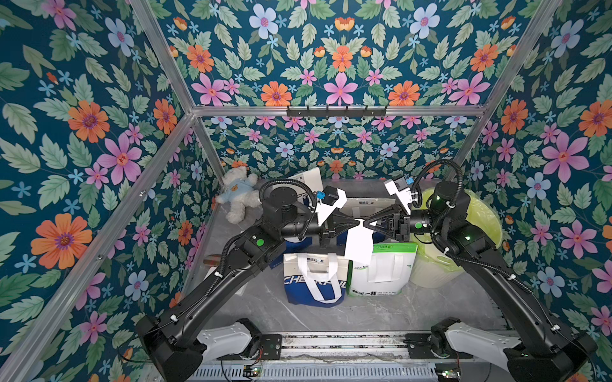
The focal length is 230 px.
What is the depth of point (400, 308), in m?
0.832
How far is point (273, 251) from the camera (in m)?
0.478
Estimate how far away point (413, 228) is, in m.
0.544
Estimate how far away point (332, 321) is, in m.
0.808
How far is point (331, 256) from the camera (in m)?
0.683
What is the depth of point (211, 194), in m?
1.150
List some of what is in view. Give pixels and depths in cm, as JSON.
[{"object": "white teddy bear blue shirt", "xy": [238, 190], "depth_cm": 106.4}]
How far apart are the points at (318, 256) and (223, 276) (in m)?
0.307
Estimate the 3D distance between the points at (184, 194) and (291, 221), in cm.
67.0
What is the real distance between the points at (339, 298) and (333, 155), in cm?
68.1
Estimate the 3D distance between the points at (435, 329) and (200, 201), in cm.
103.8
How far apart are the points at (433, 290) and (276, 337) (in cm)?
58.5
